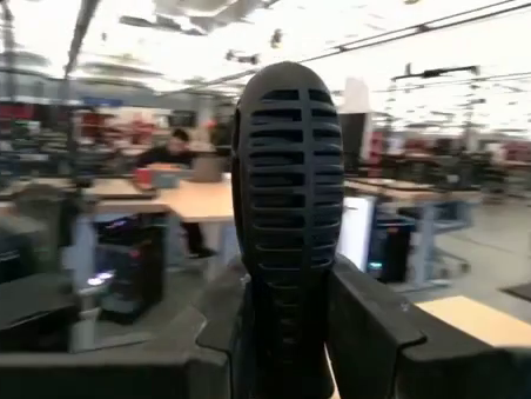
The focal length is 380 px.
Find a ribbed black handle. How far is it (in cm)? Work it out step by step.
Location: (288, 171)
Edges: (239, 235), (337, 235)
Size in pixels = 337 - 239 = 98 px
True size ~ 2.4 cm
Distance = focal length * true size / size in pixels = 380 * 2.4 / 98 = 9.3 cm
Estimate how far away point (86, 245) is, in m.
1.917
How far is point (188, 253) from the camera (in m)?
3.457
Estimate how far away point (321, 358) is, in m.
0.096
